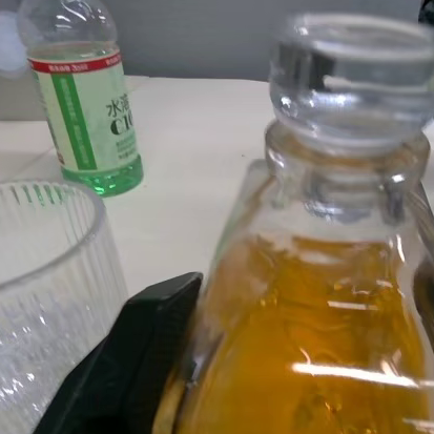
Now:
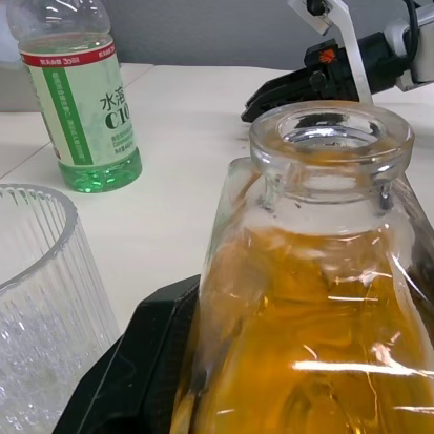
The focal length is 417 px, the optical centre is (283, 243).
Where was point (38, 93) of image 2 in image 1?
[45, 98]
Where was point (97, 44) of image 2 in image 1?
[104, 53]
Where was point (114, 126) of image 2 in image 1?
[118, 132]
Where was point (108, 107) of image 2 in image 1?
[114, 114]
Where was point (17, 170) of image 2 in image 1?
[18, 176]
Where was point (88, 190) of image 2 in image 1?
hidden
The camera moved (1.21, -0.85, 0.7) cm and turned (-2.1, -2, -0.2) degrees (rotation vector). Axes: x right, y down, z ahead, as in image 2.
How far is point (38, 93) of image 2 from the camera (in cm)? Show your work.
In image 1: (45, 98)
Lens distortion: too large to triangulate
Depth ≈ 28.6 cm
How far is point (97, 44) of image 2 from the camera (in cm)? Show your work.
In image 1: (104, 53)
Lens distortion: small
Corrected for the turn = (104, 53) rotated by (2.1, 2, 0.2) degrees = (119, 37)
Parallax in x = 119 − 97 = 22 px
Pixels from centre = 119 − 283 = -164 px
Depth = (focal length × move right − pixels from centre × move ahead) / parallax = (417 × 1.21 − (-164) × 0.7) / 22 = (504.57 − (-114.8)) / 22 = 619.37 / 22 = 28.2 cm
